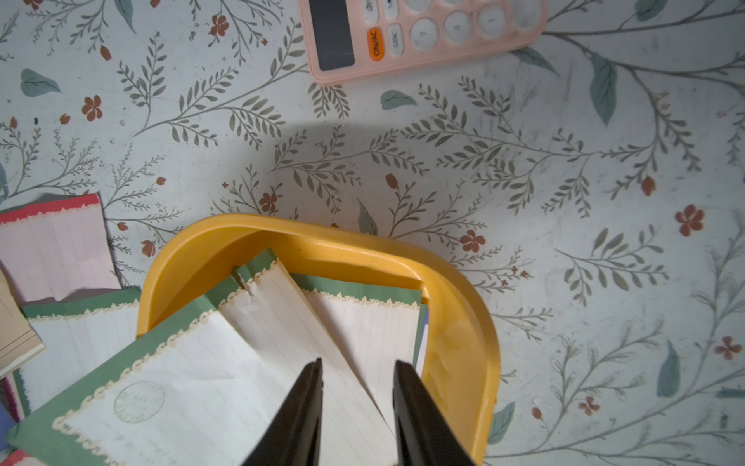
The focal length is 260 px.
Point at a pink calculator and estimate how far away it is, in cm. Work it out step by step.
Location: (423, 36)
Edges: (306, 42), (529, 42)
Span in the image = 529 - 306 = 223 px
Real span ≈ 13.1 cm
Distance from the camera = focal length * real span / span in the image = 260 * 13.1 / 223 = 15.3 cm
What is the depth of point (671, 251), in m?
0.162
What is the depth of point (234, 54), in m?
0.174
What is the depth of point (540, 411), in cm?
17.6
